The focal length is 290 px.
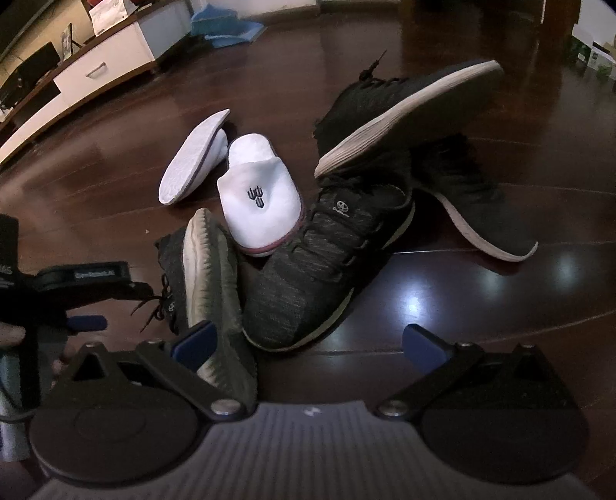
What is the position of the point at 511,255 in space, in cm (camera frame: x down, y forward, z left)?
(-0.4, 27.7, -23.6)

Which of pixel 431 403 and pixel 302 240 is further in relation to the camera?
pixel 302 240

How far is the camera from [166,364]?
0.073m

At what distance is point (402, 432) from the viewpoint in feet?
0.158

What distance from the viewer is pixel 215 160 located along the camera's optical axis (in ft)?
1.453

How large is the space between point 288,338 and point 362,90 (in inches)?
10.94

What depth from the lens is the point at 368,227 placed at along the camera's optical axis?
25.4 cm

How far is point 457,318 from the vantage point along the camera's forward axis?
27.9 centimetres

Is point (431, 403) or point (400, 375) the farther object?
point (400, 375)

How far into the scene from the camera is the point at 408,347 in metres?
0.117

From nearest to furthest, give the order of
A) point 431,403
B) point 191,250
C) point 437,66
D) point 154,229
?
point 431,403, point 191,250, point 154,229, point 437,66

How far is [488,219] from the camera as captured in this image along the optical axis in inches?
11.20

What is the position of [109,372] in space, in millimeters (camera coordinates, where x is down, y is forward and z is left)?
(32, 60, 56)

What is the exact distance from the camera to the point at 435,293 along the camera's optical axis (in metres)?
0.298

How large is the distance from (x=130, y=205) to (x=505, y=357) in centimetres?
57.8

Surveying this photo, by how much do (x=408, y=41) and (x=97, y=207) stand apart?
3.316 ft

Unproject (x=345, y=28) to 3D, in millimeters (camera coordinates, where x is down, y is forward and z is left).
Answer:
(-878, 816, -130)

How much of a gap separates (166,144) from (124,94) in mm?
725

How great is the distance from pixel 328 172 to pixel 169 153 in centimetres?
39.5

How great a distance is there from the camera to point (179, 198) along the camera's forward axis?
39.8cm

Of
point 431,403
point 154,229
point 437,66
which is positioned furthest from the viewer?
point 437,66

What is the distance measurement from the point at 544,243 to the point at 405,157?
242 millimetres

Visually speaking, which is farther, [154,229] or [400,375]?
[154,229]
